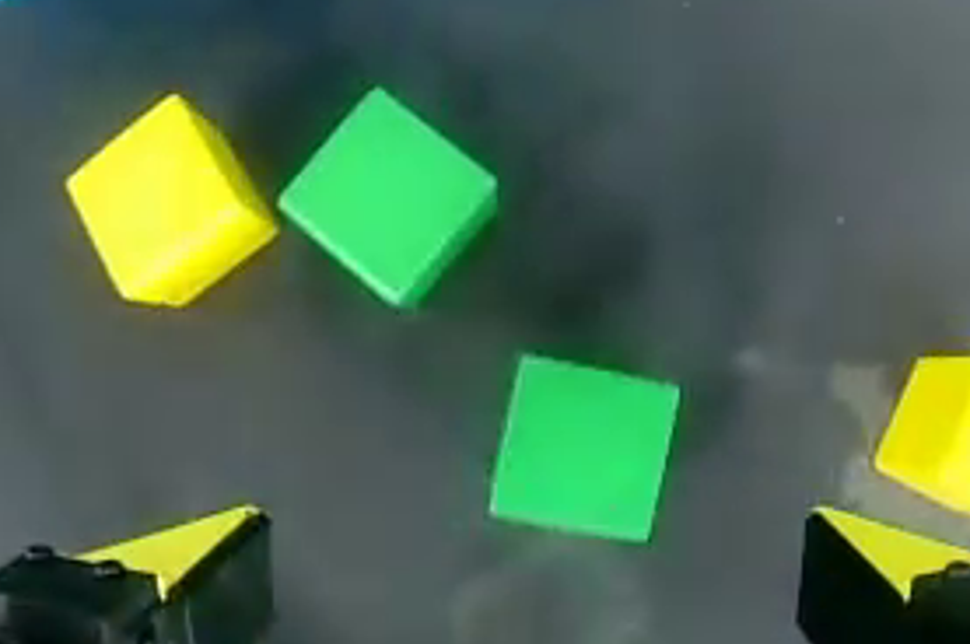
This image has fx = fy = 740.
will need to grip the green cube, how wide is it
2.9 centimetres
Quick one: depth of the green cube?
12.4 centimetres
